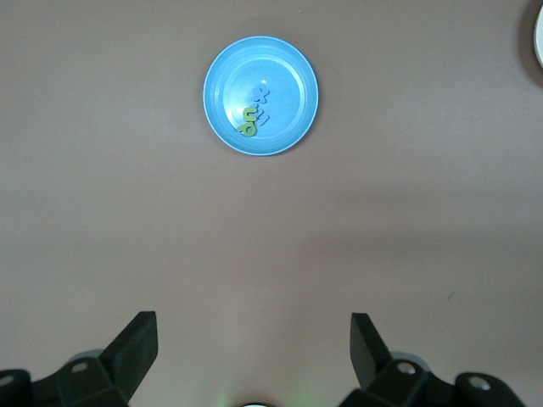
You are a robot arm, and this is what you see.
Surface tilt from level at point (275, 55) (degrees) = 27
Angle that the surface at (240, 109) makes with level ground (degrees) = 1
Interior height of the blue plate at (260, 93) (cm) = 1.8
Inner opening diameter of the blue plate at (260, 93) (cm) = 18.6
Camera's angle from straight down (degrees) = 9
